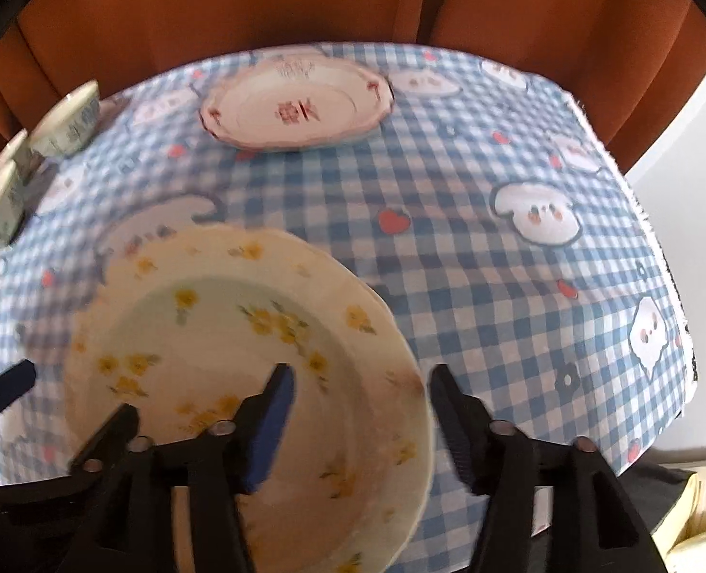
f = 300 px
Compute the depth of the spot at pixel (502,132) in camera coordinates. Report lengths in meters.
0.28 meters

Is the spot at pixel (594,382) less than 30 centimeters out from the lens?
yes

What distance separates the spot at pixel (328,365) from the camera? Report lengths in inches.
5 inches

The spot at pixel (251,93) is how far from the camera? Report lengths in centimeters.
25 centimeters

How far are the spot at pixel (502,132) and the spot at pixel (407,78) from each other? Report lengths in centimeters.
14 centimeters

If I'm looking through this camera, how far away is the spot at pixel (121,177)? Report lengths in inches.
9 inches

